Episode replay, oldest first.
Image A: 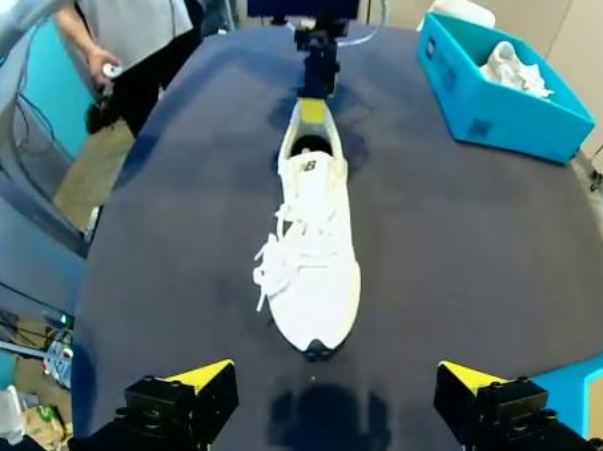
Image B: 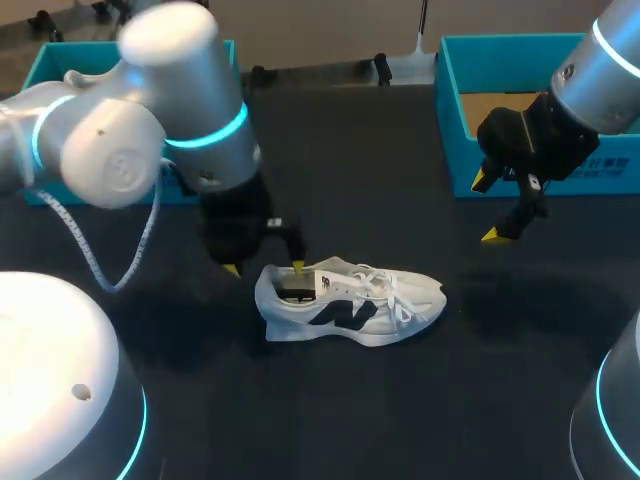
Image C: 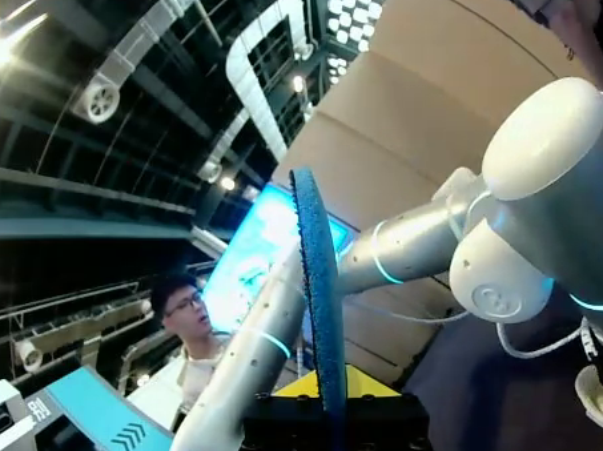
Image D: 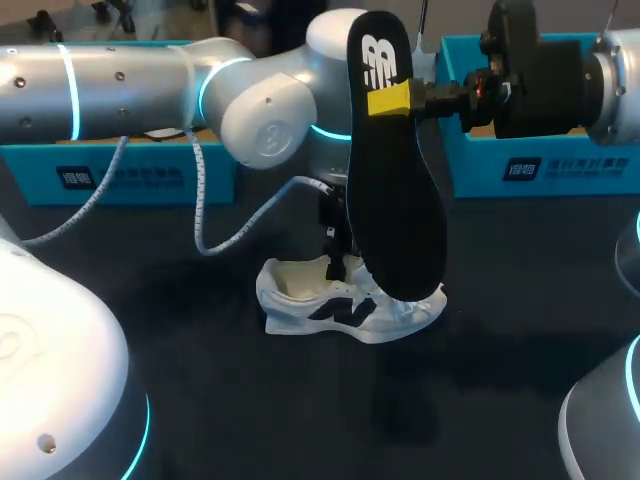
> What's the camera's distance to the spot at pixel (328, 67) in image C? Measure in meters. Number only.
6.070
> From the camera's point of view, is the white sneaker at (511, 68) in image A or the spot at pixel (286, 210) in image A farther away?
white sneaker at (511, 68) in image A
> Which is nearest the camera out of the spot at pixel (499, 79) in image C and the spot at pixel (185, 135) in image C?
spot at pixel (499, 79) in image C
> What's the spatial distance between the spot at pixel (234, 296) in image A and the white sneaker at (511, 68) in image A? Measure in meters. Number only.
0.726
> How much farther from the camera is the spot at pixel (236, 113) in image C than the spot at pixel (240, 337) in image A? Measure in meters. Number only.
5.647
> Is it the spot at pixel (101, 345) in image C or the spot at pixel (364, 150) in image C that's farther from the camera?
spot at pixel (101, 345) in image C
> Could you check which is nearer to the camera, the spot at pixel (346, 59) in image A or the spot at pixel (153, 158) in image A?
spot at pixel (153, 158) in image A
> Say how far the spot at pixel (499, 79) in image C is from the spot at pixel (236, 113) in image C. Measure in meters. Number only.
5.470
